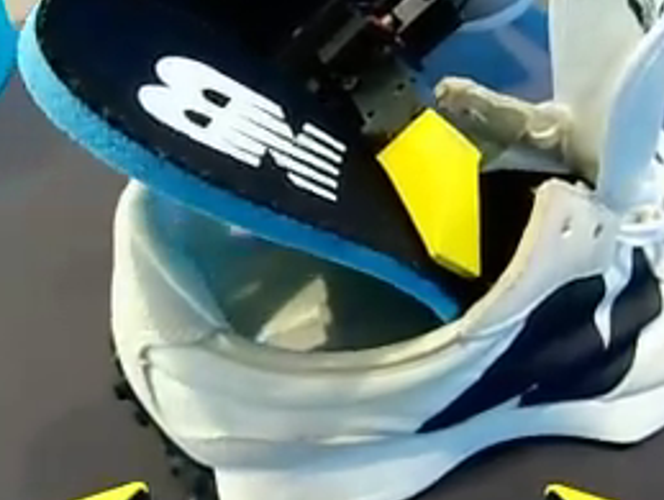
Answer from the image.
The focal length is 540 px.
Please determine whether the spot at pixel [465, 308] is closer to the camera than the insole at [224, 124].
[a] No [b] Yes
[a] No
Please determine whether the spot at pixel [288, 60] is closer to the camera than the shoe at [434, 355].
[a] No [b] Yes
[a] No
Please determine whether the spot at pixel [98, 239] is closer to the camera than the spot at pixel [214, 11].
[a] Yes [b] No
[b] No
